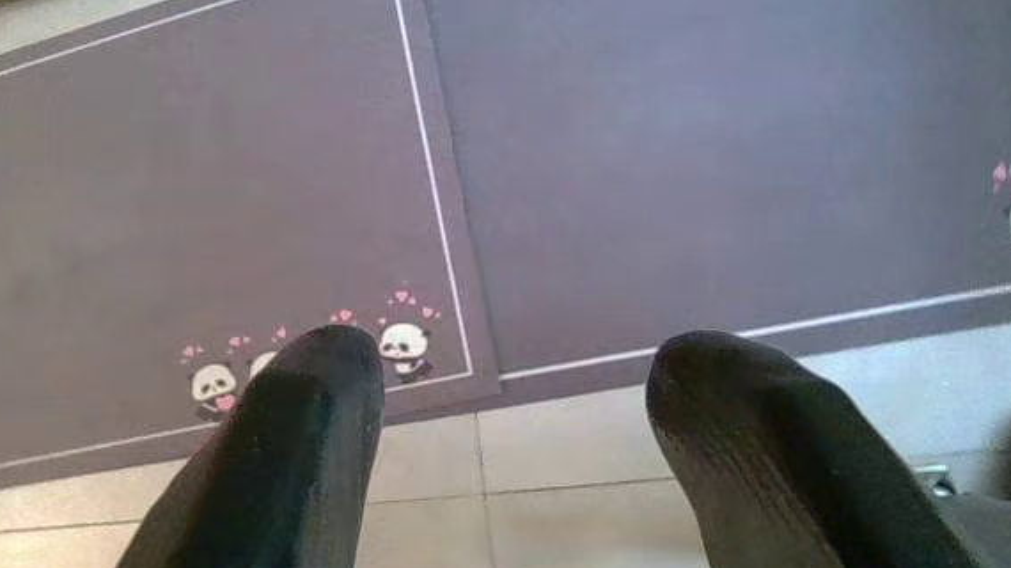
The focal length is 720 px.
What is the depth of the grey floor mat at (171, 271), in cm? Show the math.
Physical span: about 41.9 cm
Endpoints: (128, 15), (199, 433)
Span in the image = sqrt((199 - 128)^2 + (433 - 15)^2) = 424 px
Distance from the camera = focal length * physical span / span in the image = 720 * 41.9 / 424 = 71.2 cm
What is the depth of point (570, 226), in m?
0.643
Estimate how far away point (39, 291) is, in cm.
71.0
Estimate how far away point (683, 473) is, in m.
0.098
